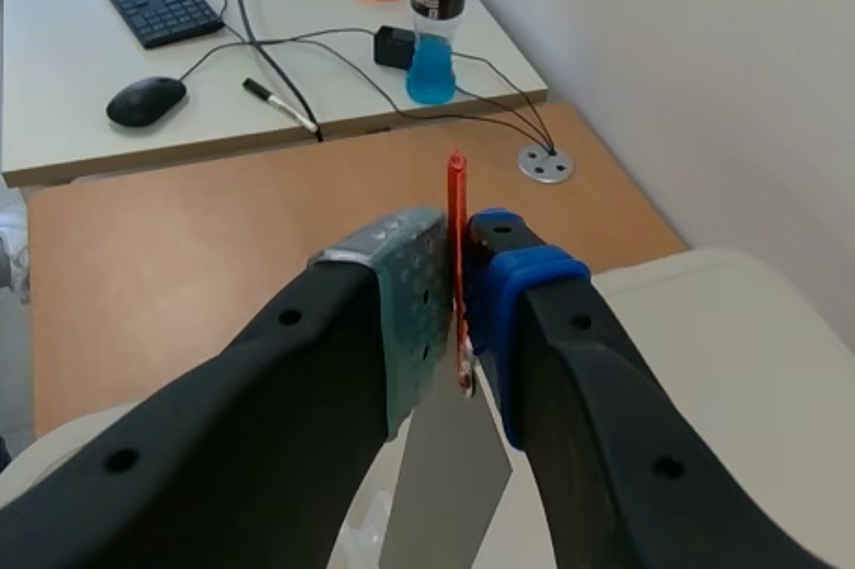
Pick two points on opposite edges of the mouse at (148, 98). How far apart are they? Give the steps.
Real size ≈ 9.4 cm
Edge pixels: (116, 123), (175, 79)
Size in pixels = √((175 − 116)² + (123 − 79)²) = 74 px
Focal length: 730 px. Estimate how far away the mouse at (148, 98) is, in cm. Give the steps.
Distance = focal length × real size ÷ size in pixels = 730 × 9.4 ÷ 74 = 92.7 cm
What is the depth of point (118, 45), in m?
0.989
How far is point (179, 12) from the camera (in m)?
1.044
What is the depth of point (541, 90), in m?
1.078
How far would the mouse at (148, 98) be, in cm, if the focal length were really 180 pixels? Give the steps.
Distance = focal length × real size ÷ size in pixels = 180 × 9.4 ÷ 74 = 22.9 cm
